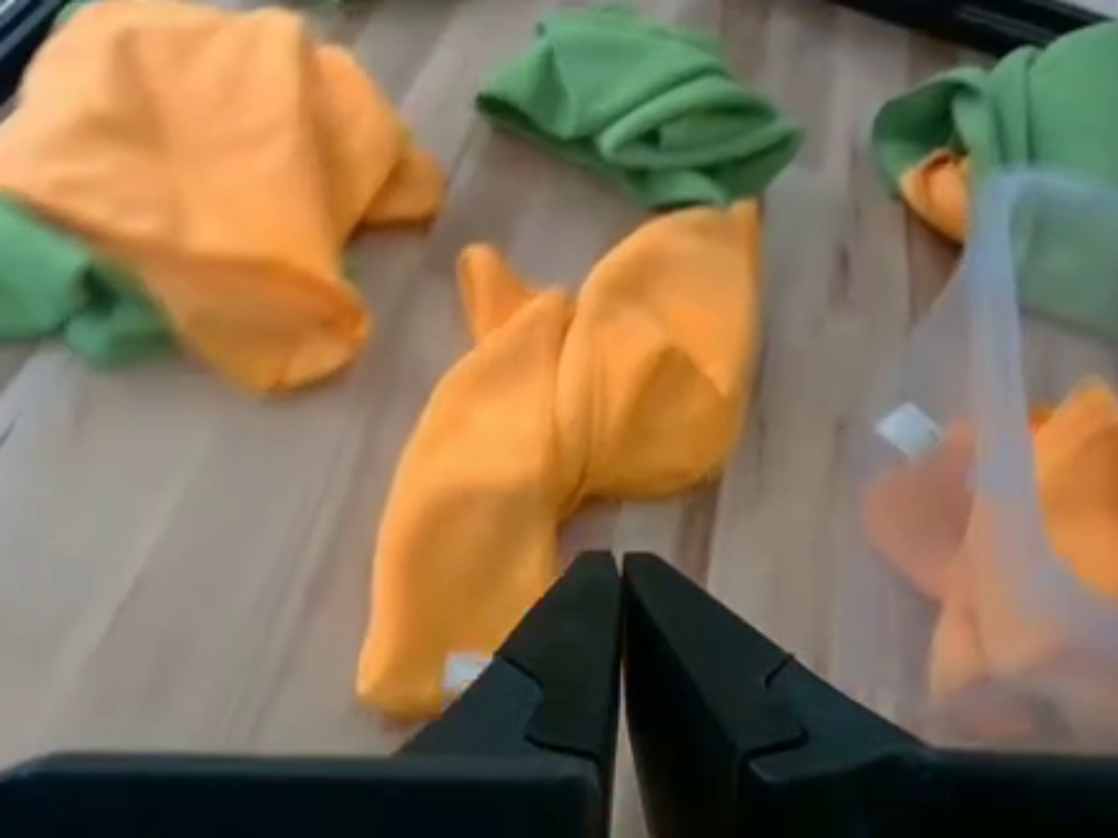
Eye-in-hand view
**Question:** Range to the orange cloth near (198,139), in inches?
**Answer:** It's roughly 15.2 in from the lens.

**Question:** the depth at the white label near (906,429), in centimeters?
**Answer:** Somewhere near 37.8 cm.

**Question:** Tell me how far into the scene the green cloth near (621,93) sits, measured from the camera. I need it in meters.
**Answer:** The camera is 0.457 m from the green cloth near (621,93).

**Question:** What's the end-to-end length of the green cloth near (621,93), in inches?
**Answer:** 6.2 in end to end.

